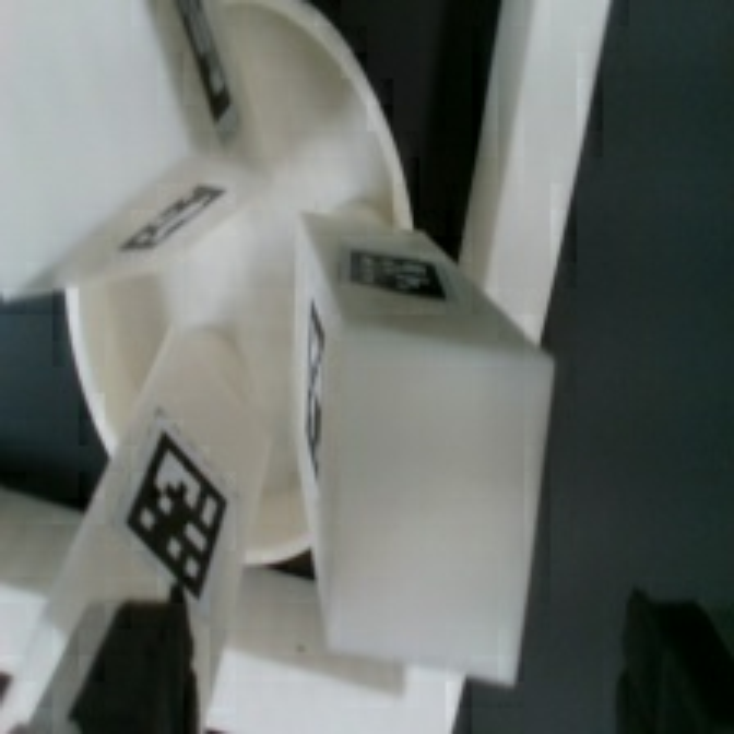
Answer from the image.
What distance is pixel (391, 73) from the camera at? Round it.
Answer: Approximately 17 centimeters.
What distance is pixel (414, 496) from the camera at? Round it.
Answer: Approximately 9 centimeters.
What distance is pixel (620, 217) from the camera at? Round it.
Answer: Approximately 19 centimeters.
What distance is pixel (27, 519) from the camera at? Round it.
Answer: Approximately 19 centimeters.
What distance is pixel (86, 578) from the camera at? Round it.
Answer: Approximately 11 centimeters.
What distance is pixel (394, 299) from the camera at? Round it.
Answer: Approximately 10 centimeters.
